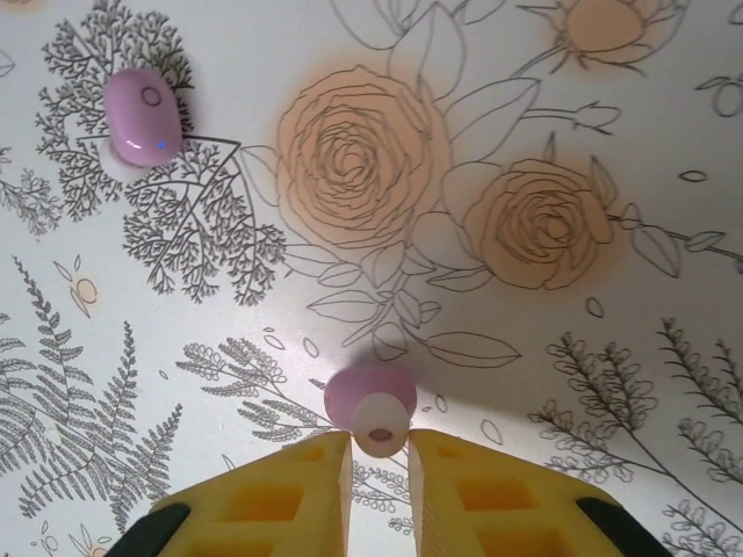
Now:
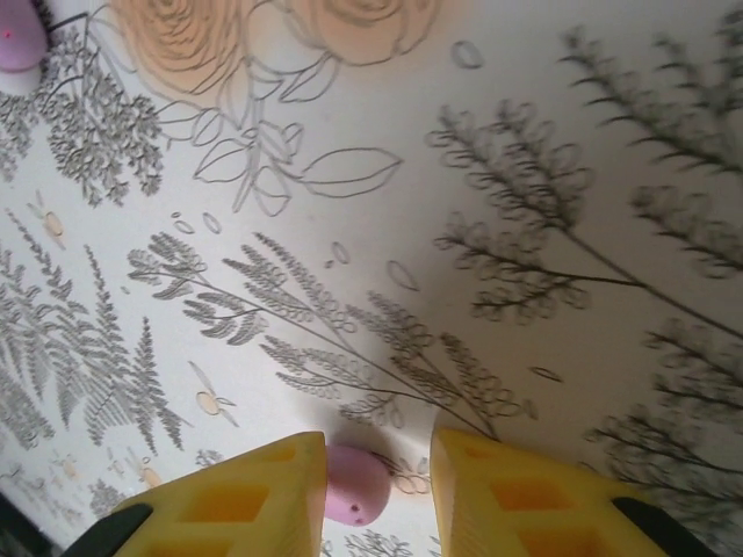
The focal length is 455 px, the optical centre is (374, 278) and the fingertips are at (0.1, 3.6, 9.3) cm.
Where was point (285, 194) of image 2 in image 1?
[403, 348]
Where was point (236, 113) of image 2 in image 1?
[377, 275]
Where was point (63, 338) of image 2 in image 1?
[34, 398]
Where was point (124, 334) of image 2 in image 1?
[139, 414]
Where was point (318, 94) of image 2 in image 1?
[465, 290]
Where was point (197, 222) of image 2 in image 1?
[293, 342]
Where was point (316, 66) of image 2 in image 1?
[471, 271]
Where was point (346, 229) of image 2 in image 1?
[454, 388]
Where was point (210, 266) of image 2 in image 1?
[291, 380]
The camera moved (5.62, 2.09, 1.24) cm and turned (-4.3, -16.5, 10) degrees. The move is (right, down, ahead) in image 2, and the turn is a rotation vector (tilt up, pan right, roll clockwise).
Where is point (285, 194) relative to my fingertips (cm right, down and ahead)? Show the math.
In image 1: (403, 348)
Lens distortion: small
With the camera's turn undone = (403, 348) rotated by (4.3, 16.5, -10) degrees = (549, 298)
Shift in x = 549 − 285 = 264 px
Pixels from centre = 549 − 374 = 175 px
Depth = (focal length × move right − pixels from centre × move ahead) ÷ shift = (455 × 5.62 − 175 × 1.24) ÷ 264 = (2557.1 − 217) ÷ 264 = 2340.1 ÷ 264 = 8.9 cm
Right of the camera = (x − centre x) × depth ÷ focal length = (285 − 374) × 8.9 ÷ 455 = -1.7 cm
Down from the camera = (y − centre y) × depth ÷ focal length = (194 − 278) × 8.9 ÷ 455 = -1.6 cm
From the fingertips = (right, down, depth) − fingertips = (-1.7, -1.6, 8.9) − (0.1, 3.6, 9.3) = (-1.8, -5.2, -0.4) cm
Between the fingers? no
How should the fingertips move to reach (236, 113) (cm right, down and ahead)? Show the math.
In image 1: (377, 275)
Lens distortion: small
With the camera's turn undone = (377, 275) rotated by (4.3, 16.5, -10) degrees = (508, 227)
Shift in x = 508 − 236 = 272 px
Pixels from centre = 508 − 374 = 134 px
Depth = (focal length × move right − pixels from centre × move ahead) ÷ shift = (455 × 5.62 − 134 × 1.24) ÷ 272 = (2557.1 − 166.16) ÷ 272 = 2390.94 ÷ 272 = 8.8 cm
Right of the camera = (x − centre x) × depth ÷ focal length = (236 − 374) × 8.8 ÷ 455 = -2.7 cm
Down from the camera = (y − centre y) × depth ÷ focal length = (113 − 278) × 8.8 ÷ 455 = -3.2 cm
From the fingertips = (right, down, depth) − fingertips = (-2.7, -3.2, 8.8) − (0.1, 3.6, 9.3) = (-2.8, -6.8, -0.5) cm
Between the fingers? no
